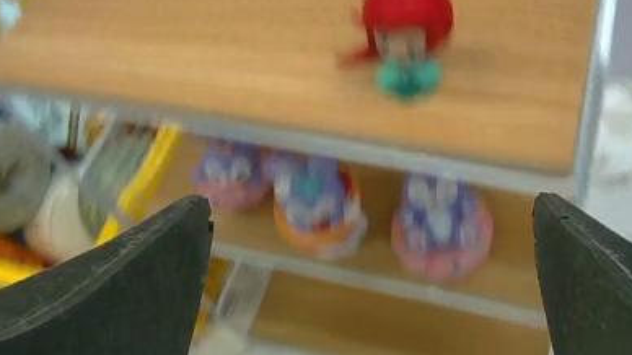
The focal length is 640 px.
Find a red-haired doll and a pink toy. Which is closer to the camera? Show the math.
Red-haired doll: at (408, 10), depth ≈ 22.8 cm
Pink toy: at (443, 222), depth ≈ 37.5 cm
Depths: 22.8 < 37.5
Closer to the camera: red-haired doll
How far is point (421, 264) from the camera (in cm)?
37.5
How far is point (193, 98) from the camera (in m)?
0.28
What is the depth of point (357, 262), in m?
0.40
